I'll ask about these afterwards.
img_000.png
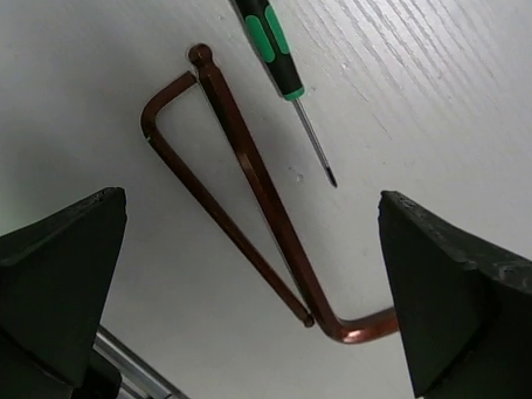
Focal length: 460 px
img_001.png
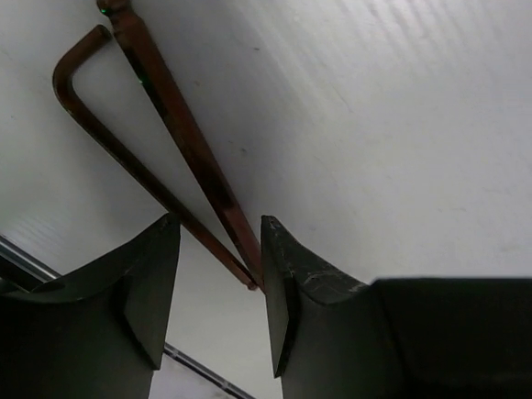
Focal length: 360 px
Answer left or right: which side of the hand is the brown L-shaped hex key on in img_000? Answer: Right.
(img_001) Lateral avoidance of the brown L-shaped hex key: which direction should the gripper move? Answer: Right.
